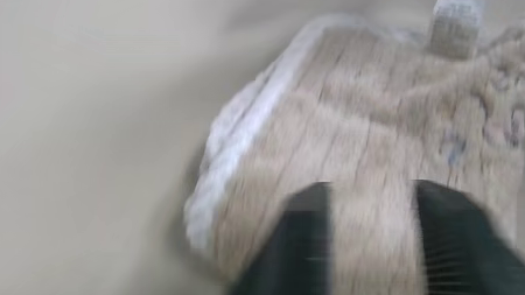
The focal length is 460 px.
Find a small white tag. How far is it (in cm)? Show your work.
Position in the image: (456, 23)
Edges: (431, 23), (479, 31)
Size in the image = sqrt((479 - 431)^2 + (31 - 23)^2) = 49 px
Physical size: about 2.4 cm
Depth = focal length * physical size / size in the image = 460 * 2.4 / 49 = 22.5 cm
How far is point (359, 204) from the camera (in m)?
0.16
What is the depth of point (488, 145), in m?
0.18
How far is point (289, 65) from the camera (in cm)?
21.6
